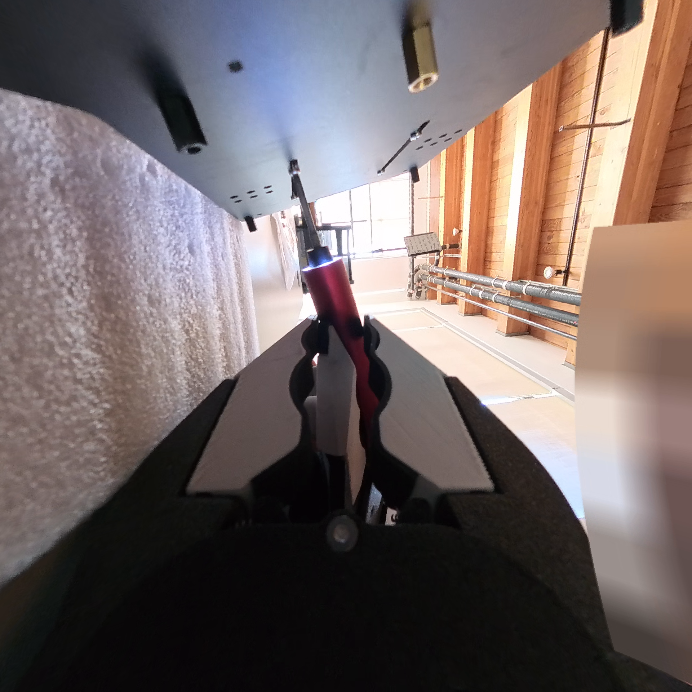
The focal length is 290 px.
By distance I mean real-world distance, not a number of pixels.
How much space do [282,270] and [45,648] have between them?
0.383 m

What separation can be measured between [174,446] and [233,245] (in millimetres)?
126

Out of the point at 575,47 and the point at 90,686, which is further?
the point at 575,47

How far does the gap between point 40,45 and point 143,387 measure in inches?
2.51

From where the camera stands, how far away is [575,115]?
9.707 ft

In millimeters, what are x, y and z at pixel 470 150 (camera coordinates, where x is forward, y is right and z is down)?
(4374, 1882, -2952)

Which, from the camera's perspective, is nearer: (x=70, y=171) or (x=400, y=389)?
(x=70, y=171)

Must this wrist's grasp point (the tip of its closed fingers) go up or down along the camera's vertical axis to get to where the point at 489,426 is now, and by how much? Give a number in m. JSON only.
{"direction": "down", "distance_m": 0.036}

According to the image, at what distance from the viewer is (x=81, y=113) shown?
62 mm

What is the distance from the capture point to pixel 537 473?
0.066 metres

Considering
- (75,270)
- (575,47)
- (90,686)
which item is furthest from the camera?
(575,47)

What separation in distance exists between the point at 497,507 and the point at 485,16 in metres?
0.102

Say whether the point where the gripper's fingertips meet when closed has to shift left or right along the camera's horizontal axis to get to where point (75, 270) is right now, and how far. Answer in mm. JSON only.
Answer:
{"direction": "left", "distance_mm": 53}

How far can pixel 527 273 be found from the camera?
12.219 feet

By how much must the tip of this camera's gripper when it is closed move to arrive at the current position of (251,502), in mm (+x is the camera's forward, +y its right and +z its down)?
(-89, -21, 49)

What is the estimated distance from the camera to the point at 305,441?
0.240 feet

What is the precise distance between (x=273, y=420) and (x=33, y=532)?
0.045 meters

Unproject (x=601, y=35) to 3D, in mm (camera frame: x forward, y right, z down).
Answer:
(2611, 2296, -2792)

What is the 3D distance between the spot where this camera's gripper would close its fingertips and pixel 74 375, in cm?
11.2

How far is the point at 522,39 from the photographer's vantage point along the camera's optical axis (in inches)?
2.86

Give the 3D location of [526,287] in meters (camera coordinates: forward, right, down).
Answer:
(3.106, 1.926, -0.631)

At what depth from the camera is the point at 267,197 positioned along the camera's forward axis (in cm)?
15.8

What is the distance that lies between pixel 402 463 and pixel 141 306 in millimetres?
78

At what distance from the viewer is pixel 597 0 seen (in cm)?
6.5

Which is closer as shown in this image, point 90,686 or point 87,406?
point 90,686

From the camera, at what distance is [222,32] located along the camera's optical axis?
4.8 cm

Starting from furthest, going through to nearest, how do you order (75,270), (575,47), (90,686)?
1. (575,47)
2. (75,270)
3. (90,686)
